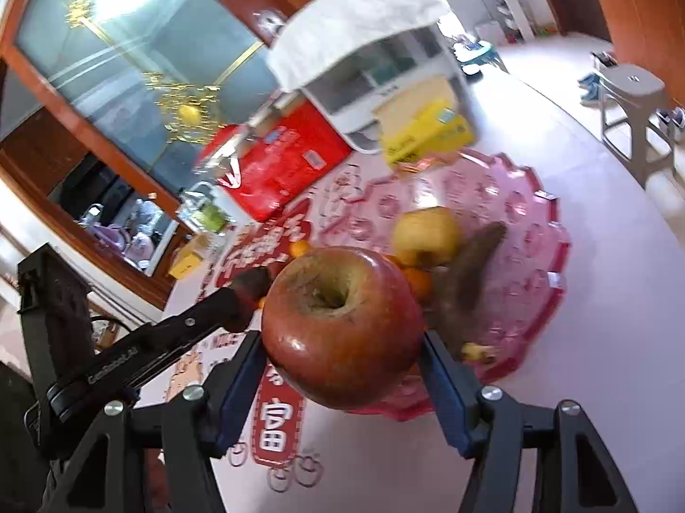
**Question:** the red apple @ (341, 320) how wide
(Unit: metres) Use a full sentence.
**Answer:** To fit around the red apple @ (341, 320), the fingers should spread 0.061 metres.

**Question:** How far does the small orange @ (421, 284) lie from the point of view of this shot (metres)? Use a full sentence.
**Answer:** Seen from the camera, the small orange @ (421, 284) lies at a depth of 0.263 metres.

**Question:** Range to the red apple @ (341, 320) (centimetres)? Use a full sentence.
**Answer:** Seen from the camera, the red apple @ (341, 320) lies at a depth of 9.4 centimetres.

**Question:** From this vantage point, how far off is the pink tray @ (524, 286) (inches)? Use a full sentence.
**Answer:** From the lens, the pink tray @ (524, 286) is about 7.6 inches away.

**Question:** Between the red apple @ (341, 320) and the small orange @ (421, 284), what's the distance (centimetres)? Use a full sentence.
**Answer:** The distance from the red apple @ (341, 320) to the small orange @ (421, 284) is 18.4 centimetres.

